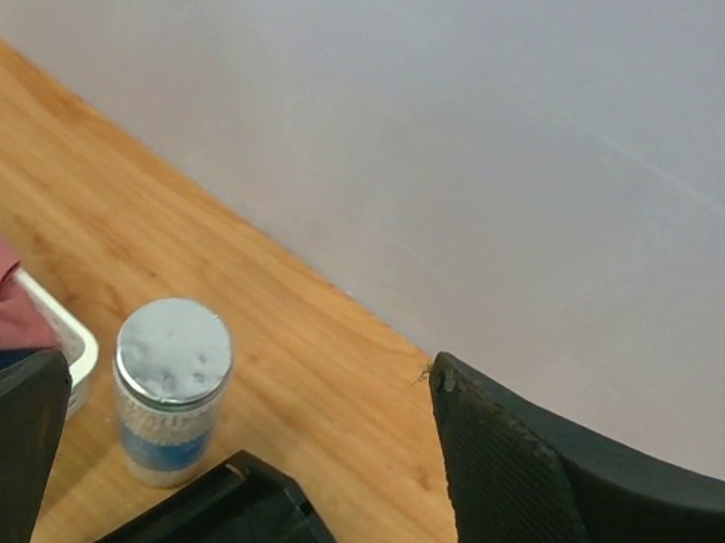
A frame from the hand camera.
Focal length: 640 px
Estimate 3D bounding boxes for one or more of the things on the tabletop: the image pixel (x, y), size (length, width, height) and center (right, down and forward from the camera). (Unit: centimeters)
- white lidded bottle: [173, 357], [5.9, 5.5, 15.0], [-11.1, 8.1, 35.6] cm

